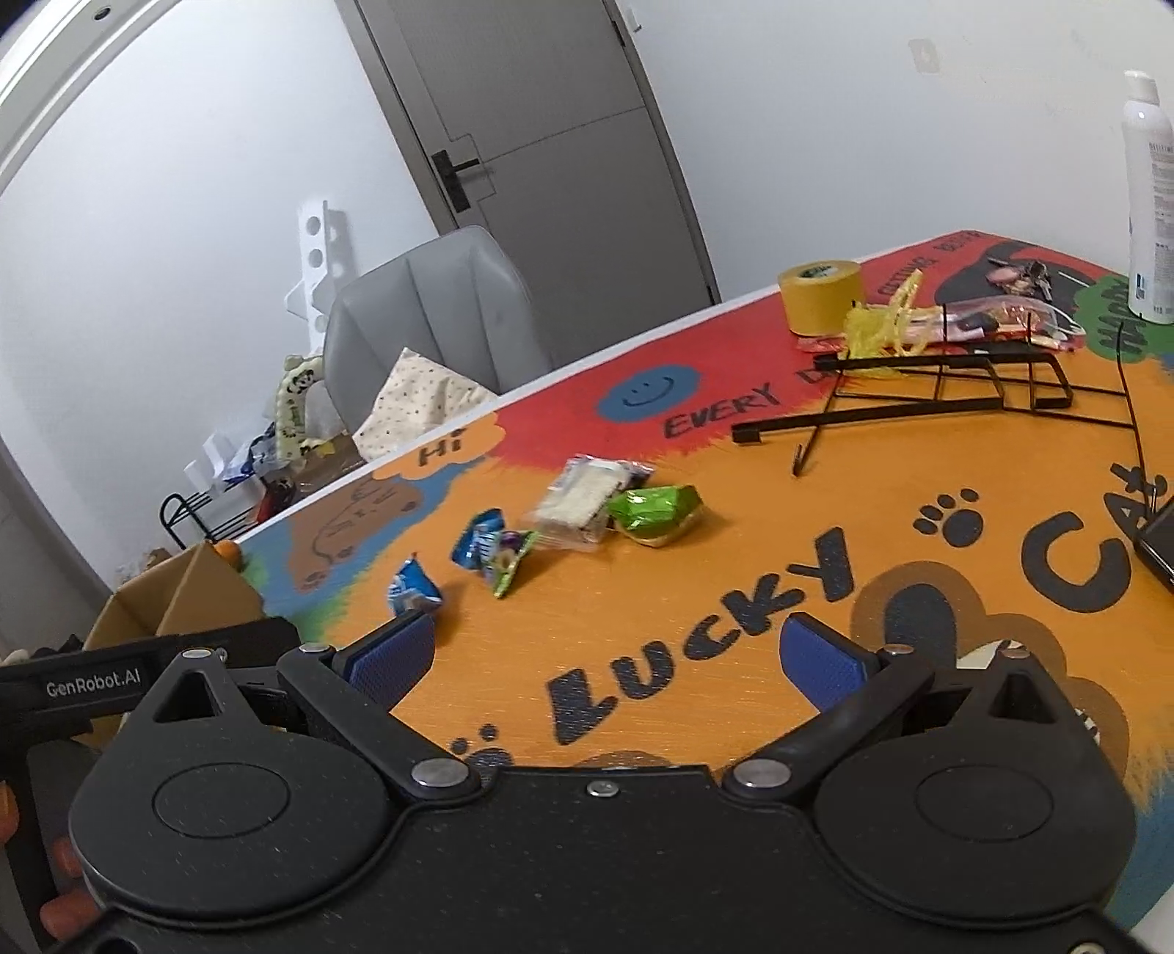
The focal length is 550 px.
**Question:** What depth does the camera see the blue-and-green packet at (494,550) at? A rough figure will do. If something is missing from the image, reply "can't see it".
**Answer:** approx. 13 inches

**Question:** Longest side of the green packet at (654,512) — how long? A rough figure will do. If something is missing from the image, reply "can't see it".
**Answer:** approx. 2 inches

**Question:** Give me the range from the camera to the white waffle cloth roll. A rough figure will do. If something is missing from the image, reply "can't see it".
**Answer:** can't see it

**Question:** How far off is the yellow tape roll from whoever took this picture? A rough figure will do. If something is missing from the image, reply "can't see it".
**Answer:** approx. 17 inches

